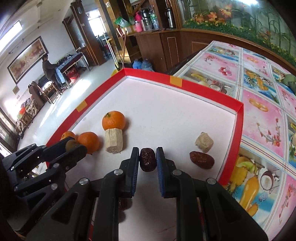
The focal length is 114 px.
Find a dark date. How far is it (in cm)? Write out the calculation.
Position in the image: (147, 161)
Endpoints: (146, 147), (149, 172)
Size in pixels = √((149 − 146)² + (172 − 147)²) = 25 px
Physical size ≈ 2.6 cm
Depth = focal length × physical size ÷ size in pixels = 114 × 2.6 ÷ 25 = 11.9 cm
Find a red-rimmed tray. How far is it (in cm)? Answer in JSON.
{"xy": [238, 111], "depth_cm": 13.6}
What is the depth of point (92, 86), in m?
2.145
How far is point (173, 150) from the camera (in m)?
0.138
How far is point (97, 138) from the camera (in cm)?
15.2
